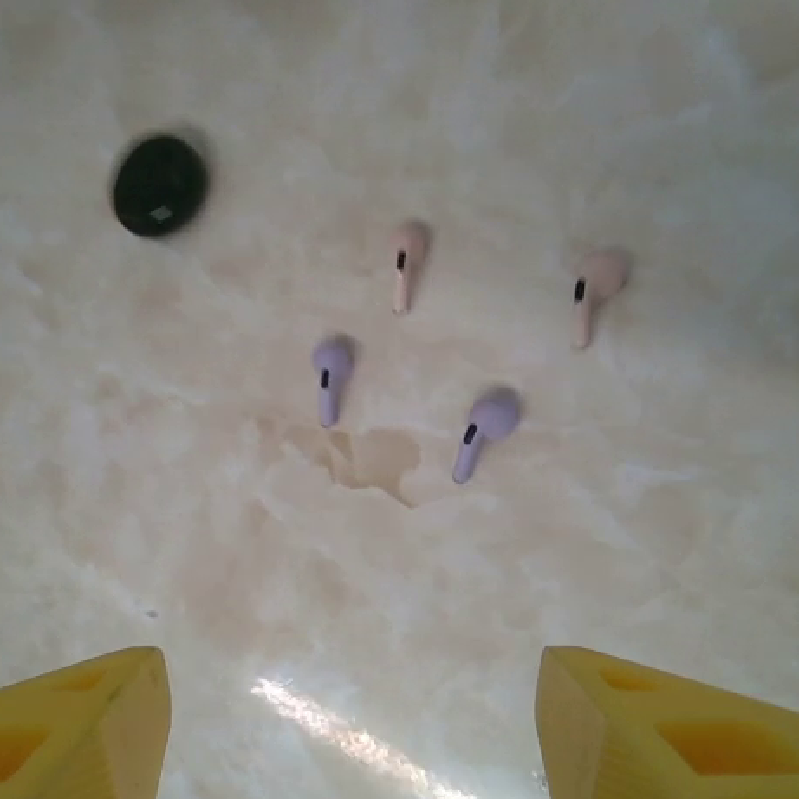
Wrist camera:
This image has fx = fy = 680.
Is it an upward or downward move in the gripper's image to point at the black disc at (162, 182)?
up

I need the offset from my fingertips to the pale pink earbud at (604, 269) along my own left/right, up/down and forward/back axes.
right by 3.5 inches, up by 0.7 inches, forward by 6.5 inches

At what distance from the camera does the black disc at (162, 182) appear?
about 12.2 inches

